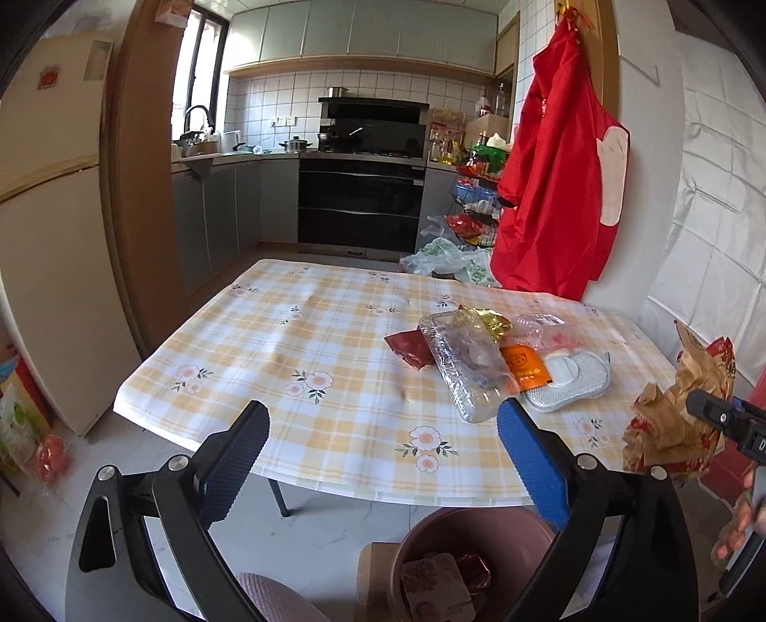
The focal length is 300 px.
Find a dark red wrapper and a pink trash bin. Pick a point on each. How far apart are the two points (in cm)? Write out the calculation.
Dark red wrapper: pixel (408, 344), depth ≈ 43.5 cm
Pink trash bin: pixel (512, 538), depth ≈ 35.3 cm
Gap across the image ≈ 37.6 cm
Depth gap = 43.5 − 35.3 = 8.2 cm
Distance = √(gap across the image² + depth gap²) = √(37.6² + 8.2²) = 38.5 cm
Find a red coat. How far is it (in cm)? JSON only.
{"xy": [554, 242], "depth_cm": 66.6}
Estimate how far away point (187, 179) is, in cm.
108.6
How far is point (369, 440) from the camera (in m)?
0.330
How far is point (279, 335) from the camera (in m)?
0.487
